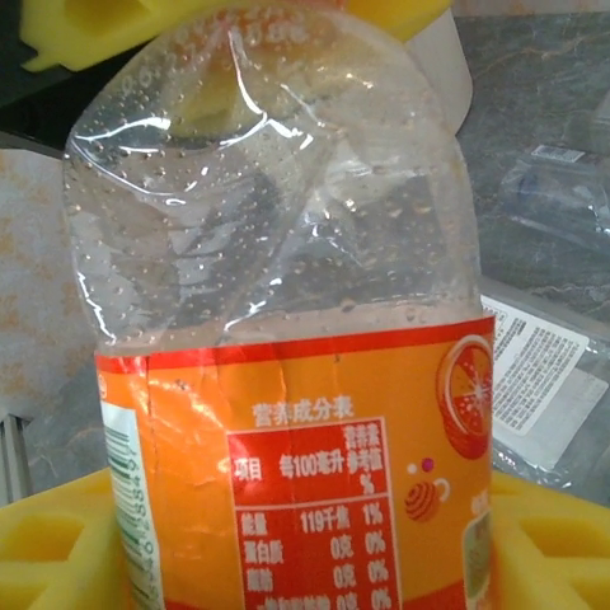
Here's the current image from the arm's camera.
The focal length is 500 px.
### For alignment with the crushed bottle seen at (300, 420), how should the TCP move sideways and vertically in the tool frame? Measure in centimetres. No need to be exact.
Left 0 centimeters / up 4 centimeters

